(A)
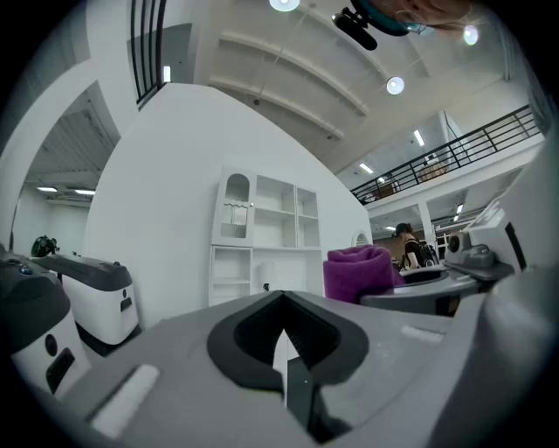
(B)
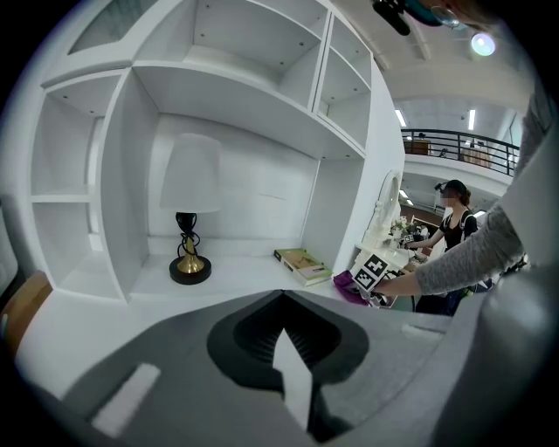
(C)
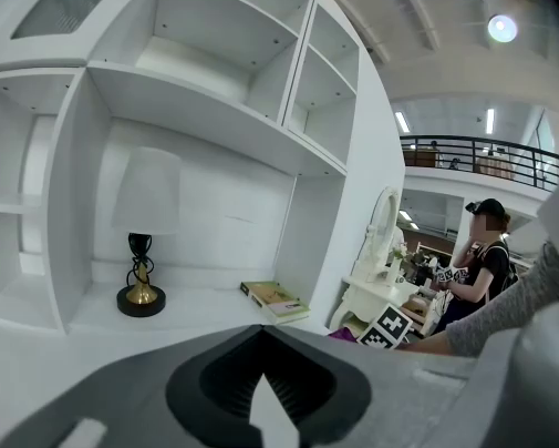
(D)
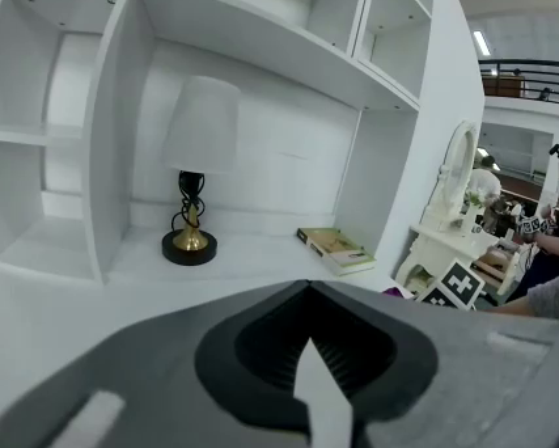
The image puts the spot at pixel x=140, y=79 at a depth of 33.0 centimeters.
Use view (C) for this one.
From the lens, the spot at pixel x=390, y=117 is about 131.5 centimeters away.
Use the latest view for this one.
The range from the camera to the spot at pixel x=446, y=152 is 100.8 centimeters.
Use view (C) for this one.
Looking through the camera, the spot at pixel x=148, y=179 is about 26.7 centimeters away.
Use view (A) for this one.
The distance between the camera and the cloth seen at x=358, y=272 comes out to 10.1 centimeters.
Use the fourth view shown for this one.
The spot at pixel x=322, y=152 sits 64.2 centimeters from the camera.
